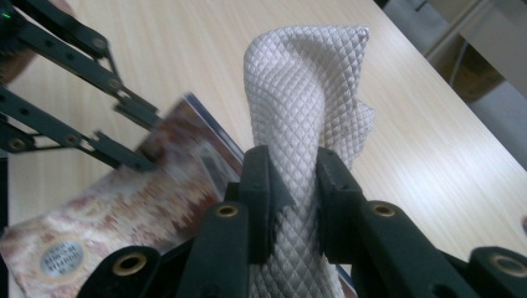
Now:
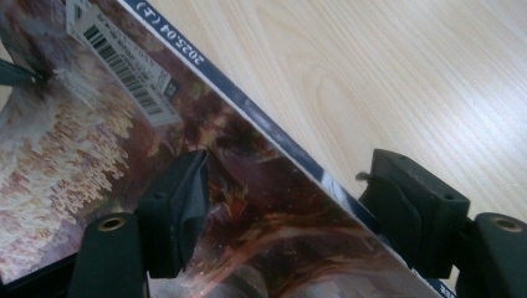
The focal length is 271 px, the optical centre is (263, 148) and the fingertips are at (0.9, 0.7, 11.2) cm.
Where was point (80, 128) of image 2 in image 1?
[163, 192]
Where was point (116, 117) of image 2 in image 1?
[194, 191]
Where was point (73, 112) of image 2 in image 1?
[162, 183]
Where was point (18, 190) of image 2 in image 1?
[108, 227]
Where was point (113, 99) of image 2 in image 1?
[198, 184]
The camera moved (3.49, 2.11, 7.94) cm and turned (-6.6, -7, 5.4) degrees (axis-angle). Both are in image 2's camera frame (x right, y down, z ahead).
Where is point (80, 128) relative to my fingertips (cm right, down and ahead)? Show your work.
Match in image 1: (163, 192)
Lens distortion: small
Corrected for the turn = (163, 192) rotated by (6.6, 7, -5.4) degrees = (203, 167)
Disparity in x = 203 − 80 = 123 px
Pixels from centre = 203 − 263 = -60 px
Depth = (focal length × move right − pixels from centre × move ahead) ÷ disparity = (271 × 3.49 − (-60) × 7.94) ÷ 123 = (945.79 − (-476.4)) ÷ 123 = 1422.19 ÷ 123 = 11.6 cm
Right of the camera = (x − centre x) × depth ÷ focal length = (80 − 263) × 11.6 ÷ 271 = -7.8 cm
Down from the camera = (y − centre y) × depth ÷ focal length = (128 − 148) × 11.6 ÷ 271 = -0.9 cm
Offset = (right, down, depth) − fingertips = (-7.8, -0.9, 11.6) − (0.9, 0.7, 11.2) = (-8.7, -1.6, 0.4) cm
Would the fingertips close on that exact spot? no
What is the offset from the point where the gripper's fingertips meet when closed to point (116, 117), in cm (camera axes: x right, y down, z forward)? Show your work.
Match in image 1: (194, 191)
Lens distortion: small
Corrected for the turn = (194, 191) rotated by (6.6, 7, -5.4) degrees = (232, 163)
Disparity in x = 232 − 116 = 116 px
Pixels from centre = 232 − 263 = -31 px
Depth = (focal length × move right − pixels from centre × move ahead) ÷ disparity = (271 × 3.49 − (-31) × 7.94) ÷ 116 = (945.79 − (-246.14)) ÷ 116 = 1191.93 ÷ 116 = 10.3 cm
Right of the camera = (x − centre x) × depth ÷ focal length = (116 − 263) × 10.3 ÷ 271 = -5.6 cm
Down from the camera = (y − centre y) × depth ÷ focal length = (117 − 148) × 10.3 ÷ 271 = -1.2 cm
Offset = (right, down, depth) − fingertips = (-5.6, -1.2, 10.3) − (0.9, 0.7, 11.2) = (-6.5, -1.9, -0.9) cm
Would the fingertips close on that exact spot? no
